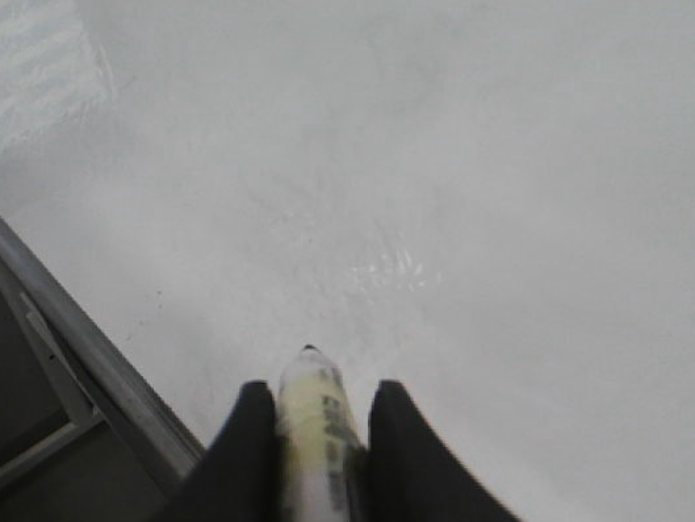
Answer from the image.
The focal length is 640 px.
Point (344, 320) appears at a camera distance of 11.0 inches.
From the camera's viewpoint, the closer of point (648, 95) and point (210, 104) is point (648, 95).
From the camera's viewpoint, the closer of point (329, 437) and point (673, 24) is point (329, 437).
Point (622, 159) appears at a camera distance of 9.0 inches.
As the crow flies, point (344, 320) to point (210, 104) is 5.8 inches.
